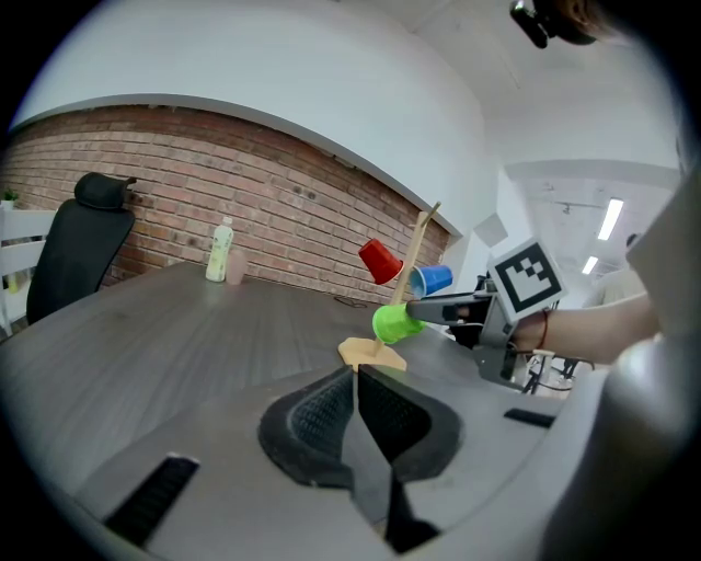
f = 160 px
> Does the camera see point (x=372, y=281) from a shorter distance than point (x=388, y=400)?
no
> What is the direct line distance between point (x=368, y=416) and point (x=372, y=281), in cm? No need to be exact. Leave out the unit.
91
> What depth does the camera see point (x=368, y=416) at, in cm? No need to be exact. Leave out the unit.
9
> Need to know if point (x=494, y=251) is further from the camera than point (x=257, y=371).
yes
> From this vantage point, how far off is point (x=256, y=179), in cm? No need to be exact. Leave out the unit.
61
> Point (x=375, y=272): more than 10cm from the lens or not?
yes
